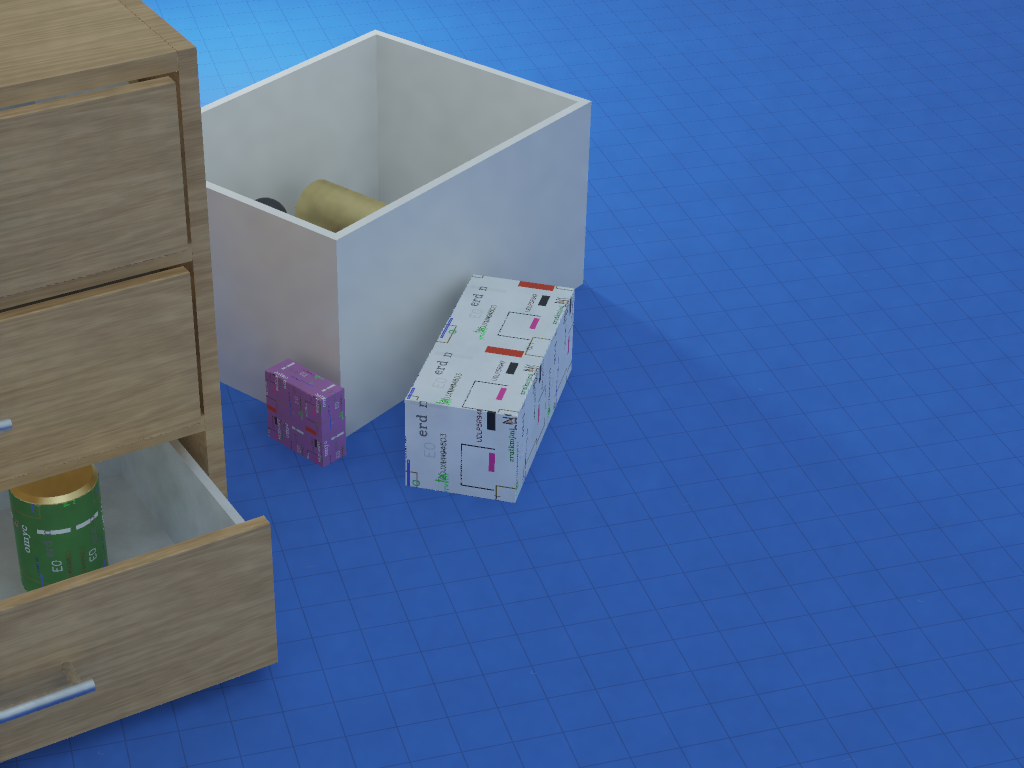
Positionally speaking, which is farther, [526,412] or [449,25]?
[449,25]

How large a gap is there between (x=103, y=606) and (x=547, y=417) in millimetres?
583

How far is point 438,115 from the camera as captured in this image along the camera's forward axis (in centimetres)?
222.2

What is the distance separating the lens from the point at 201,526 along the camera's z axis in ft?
5.503

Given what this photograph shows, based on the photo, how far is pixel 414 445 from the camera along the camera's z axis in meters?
1.846

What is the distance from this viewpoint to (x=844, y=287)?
7.256 ft

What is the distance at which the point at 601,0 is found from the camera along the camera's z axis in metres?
2.920

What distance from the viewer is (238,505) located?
184.2 centimetres

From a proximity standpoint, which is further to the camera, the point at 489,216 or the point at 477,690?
the point at 489,216

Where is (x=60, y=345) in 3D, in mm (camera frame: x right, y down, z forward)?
(-347, -30, 1528)

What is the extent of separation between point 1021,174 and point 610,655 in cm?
107.7

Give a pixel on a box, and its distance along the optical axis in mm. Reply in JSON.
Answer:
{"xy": [306, 412], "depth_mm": 1877}

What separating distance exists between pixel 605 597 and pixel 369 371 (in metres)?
0.356

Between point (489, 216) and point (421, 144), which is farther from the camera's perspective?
point (421, 144)

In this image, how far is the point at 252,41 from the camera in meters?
2.764

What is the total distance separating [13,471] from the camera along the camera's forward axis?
1.560 meters

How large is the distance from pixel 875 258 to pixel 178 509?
0.927 m

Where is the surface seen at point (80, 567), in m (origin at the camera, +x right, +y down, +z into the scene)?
(-0.363, 0.154, 1.670)
